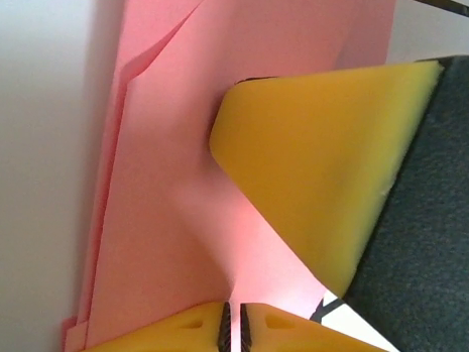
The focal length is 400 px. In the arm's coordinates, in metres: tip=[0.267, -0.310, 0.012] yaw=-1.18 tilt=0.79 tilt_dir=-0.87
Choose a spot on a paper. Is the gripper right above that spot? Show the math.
Paper: at (172, 132)
Where the gripper would land: (228, 315)
Offset right in the picture: about -0.014 m
Offset up in the picture: about 0.045 m
Picture right, in the arm's axes = (cos(yaw), sin(yaw)) = (cos(-1.18), sin(-1.18)) = (0.381, -0.925)
Picture up, in the arm's axes = (-sin(yaw), cos(yaw)) = (0.925, 0.381)
Move = offset right * picture right + offset up * picture up = -0.014 * (0.381, -0.925) + 0.045 * (0.925, 0.381) = (0.036, 0.030) m
Goal = tip + move = (0.267, -0.310) + (0.036, 0.030) = (0.303, -0.280) m
Length of the move = sqrt(0.036^2 + 0.030^2) = 0.047 m
Lined up (within 0.02 m)? 0.047 >= 0.02, so no
